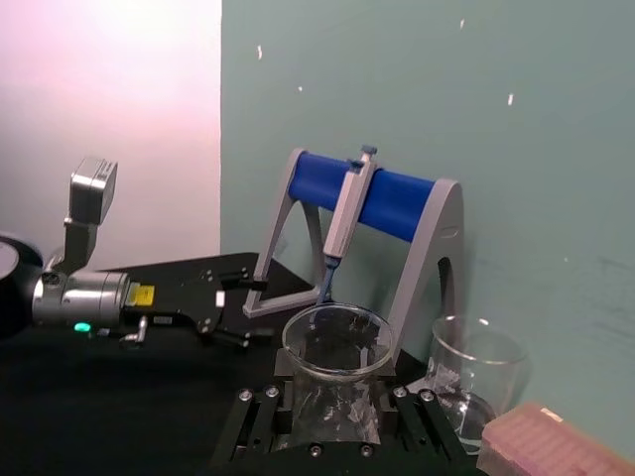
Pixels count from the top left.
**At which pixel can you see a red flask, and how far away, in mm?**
not in view

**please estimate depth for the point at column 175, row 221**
about 1106 mm

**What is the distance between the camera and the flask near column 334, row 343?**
about 175 mm

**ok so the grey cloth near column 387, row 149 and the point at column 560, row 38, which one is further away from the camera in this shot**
no grey cloth in this image

